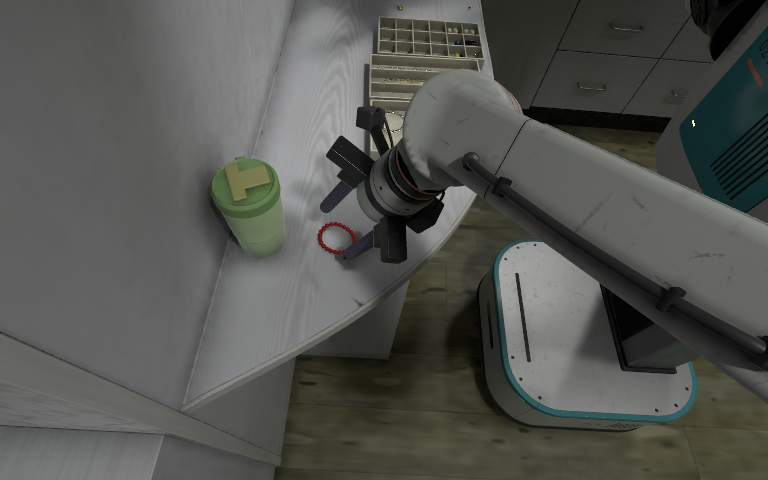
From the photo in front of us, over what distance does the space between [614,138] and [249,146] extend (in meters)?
1.750

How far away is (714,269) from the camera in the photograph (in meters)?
0.172

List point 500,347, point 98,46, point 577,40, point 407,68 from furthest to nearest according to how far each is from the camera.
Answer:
point 577,40, point 500,347, point 407,68, point 98,46

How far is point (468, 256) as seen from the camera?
148.0 centimetres

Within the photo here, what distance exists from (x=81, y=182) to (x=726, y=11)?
788 millimetres

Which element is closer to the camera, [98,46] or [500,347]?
[98,46]

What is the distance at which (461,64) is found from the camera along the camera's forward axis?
80.5cm

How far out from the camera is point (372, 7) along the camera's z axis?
2.993 feet

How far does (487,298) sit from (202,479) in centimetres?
85.6

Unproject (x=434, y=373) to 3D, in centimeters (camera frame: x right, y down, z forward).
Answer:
(15.4, 40.8, 125.9)

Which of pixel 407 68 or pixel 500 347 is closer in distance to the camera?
pixel 407 68

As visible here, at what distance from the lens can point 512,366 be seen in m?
1.025

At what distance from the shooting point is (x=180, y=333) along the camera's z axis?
0.455m

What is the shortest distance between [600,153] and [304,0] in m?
0.894

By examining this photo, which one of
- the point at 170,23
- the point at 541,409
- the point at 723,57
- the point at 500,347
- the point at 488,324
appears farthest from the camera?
the point at 488,324

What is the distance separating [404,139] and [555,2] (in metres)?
1.422

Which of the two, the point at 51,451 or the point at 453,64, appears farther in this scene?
the point at 453,64

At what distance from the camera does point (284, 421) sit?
1138 mm

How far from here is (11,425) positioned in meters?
0.441

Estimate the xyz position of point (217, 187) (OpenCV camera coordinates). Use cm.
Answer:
(-19.2, -6.1, 47.6)

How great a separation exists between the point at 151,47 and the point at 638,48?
1736 millimetres

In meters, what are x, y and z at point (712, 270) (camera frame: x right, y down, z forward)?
(0.137, 0.013, 0.172)

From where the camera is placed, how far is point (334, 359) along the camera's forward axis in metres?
1.261
